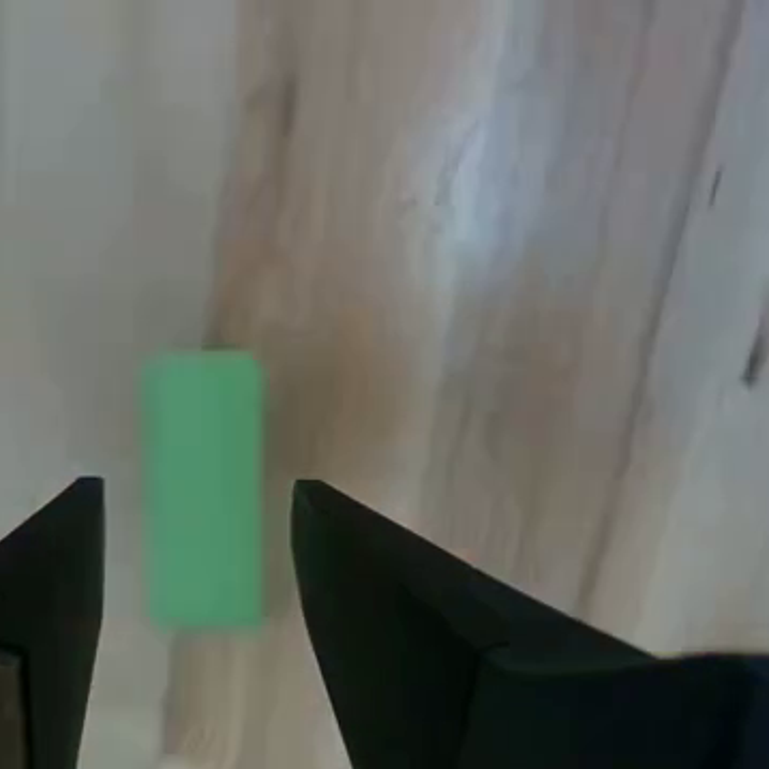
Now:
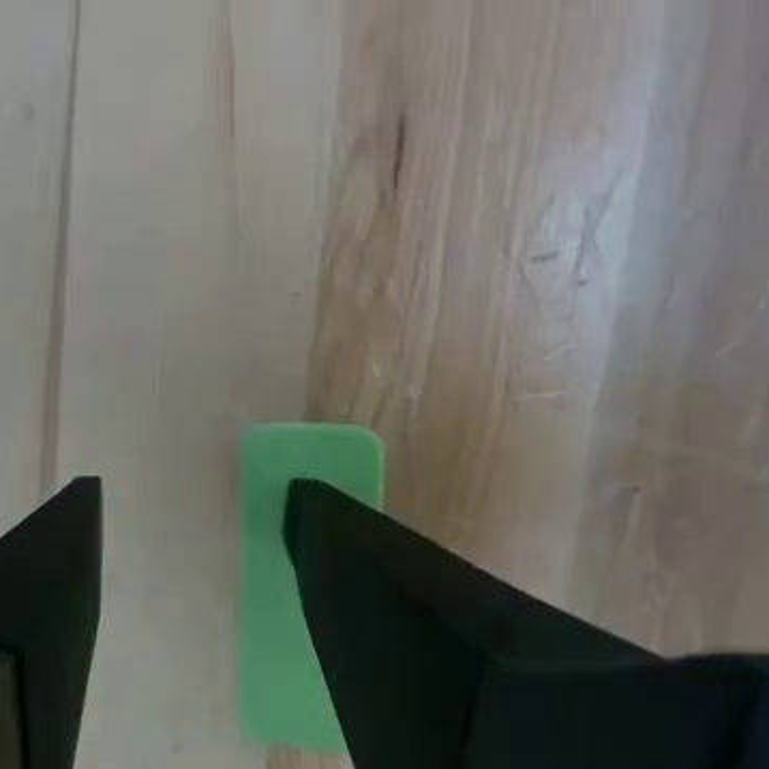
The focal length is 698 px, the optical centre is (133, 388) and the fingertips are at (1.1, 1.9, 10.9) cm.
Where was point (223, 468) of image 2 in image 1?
[133, 389]
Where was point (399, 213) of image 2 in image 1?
[288, 165]
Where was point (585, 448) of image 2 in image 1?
[437, 375]
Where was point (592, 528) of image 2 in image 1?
[438, 441]
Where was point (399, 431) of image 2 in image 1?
[284, 357]
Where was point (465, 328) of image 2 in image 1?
[340, 270]
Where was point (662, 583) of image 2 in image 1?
[493, 487]
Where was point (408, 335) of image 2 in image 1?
[293, 272]
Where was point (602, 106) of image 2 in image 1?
[457, 74]
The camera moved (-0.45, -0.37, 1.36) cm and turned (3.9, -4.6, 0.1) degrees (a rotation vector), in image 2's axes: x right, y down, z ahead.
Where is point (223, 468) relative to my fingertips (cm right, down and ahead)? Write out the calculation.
Match in image 1: (133, 389)
Lens distortion: small
Without the rotation = (133, 389) rotated by (-3.9, 4.6, -0.1) degrees = (189, 437)
Parallax in x = 189 - 223 = -34 px
Pixels from centre = 189 - 133 = 56 px
Depth = (focal length × move right - pixels from centre × move ahead) / parallax = (698 × (-0.45) - 56 × 1.36) / (-34) = (-314.1 - 76.16) / (-34) = -390.26 / (-34) = 11.5 cm
Right of the camera = (x - centre x) × depth / focal length = (223 - 133) × 11.5 / 698 = 1.5 cm
Down from the camera = (y - centre y) × depth / focal length = (468 - 388) × 11.5 / 698 = 1.3 cm
Offset = (right, down, depth) - fingertips = (1.5, 1.3, 11.5) - (1.1, 1.9, 10.9) = (0.4, -0.6, 0.6) cm
Between the fingers? maybe
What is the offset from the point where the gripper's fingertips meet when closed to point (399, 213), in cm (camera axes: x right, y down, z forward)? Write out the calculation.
Match in image 1: (288, 165)
Lens distortion: small
Without the rotation = (288, 165) rotated by (-3.9, 4.6, -0.1) degrees = (344, 212)
Parallax in x = 344 - 399 = -55 px
Pixels from centre = 344 - 133 = 211 px
Depth = (focal length × move right - pixels from centre × move ahead) / parallax = (698 × (-0.45) - 211 × 1.36) / (-55) = (-314.1 - 286.96) / (-55) = -601.06 / (-55) = 10.9 cm
Right of the camera = (x - centre x) × depth / focal length = (399 - 133) × 10.9 / 698 = 4.2 cm
Down from the camera = (y - centre y) × depth / focal length = (213 - 388) × 10.9 / 698 = -2.7 cm
Offset = (right, down, depth) - fingertips = (4.2, -2.7, 10.9) - (1.1, 1.9, 10.9) = (3.1, -4.6, 0.0) cm
Between the fingers? no
